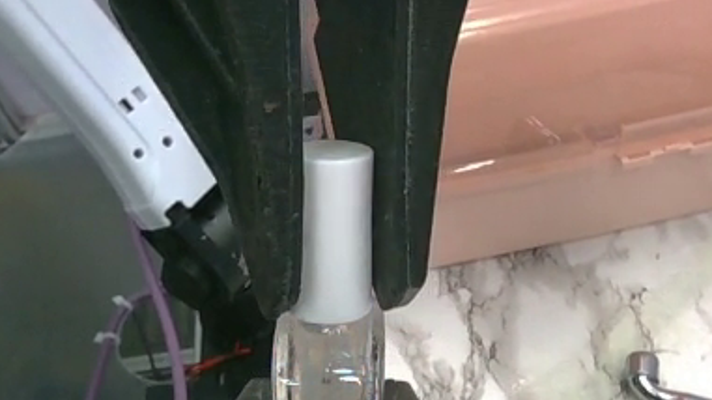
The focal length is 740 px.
The physical length of the white cap seen at (339,169) comes to roughly 32 mm.
In reality, the white cap seen at (339,169) is 12 mm wide.
The polish bottle appears at a camera distance of 131 mm.
